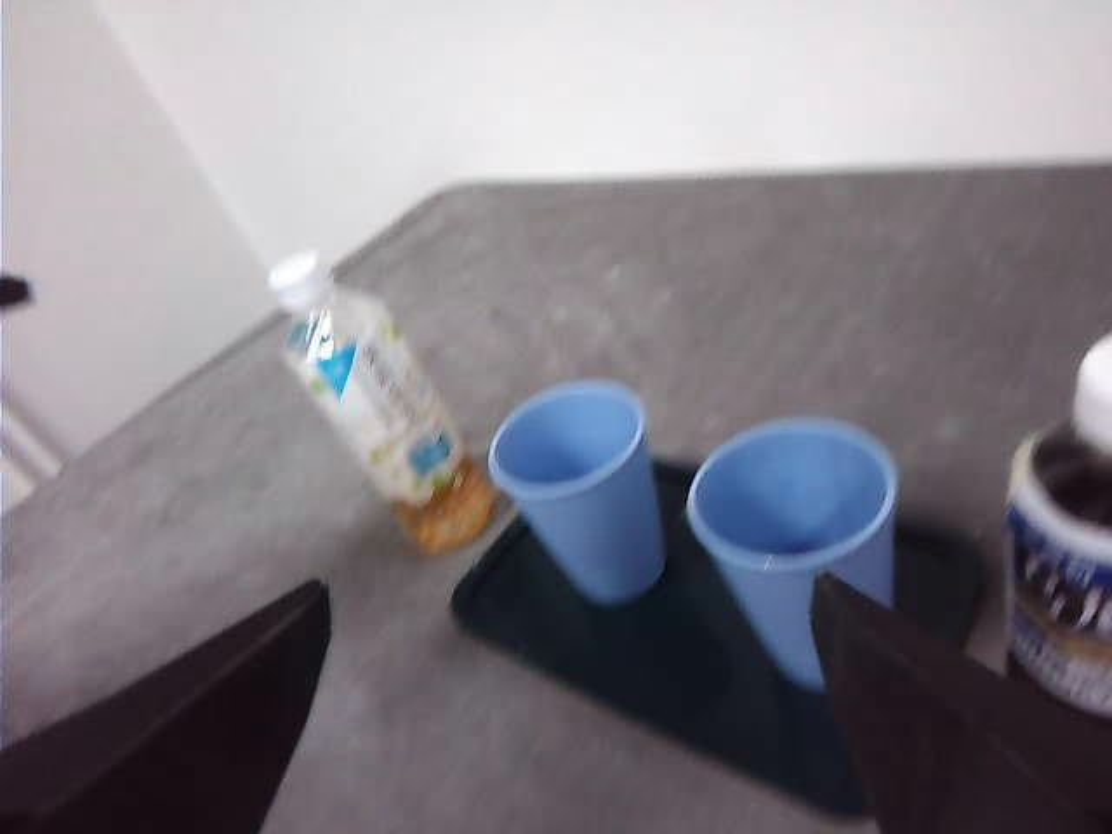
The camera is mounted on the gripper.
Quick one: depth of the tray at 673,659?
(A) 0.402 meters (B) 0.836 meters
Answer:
A
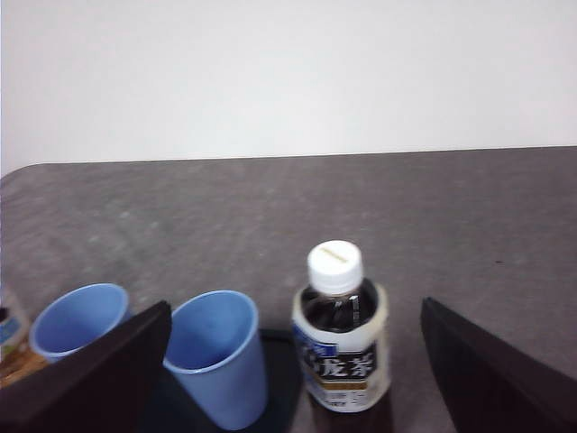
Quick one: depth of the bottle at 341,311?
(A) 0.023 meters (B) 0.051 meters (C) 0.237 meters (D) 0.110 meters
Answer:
C
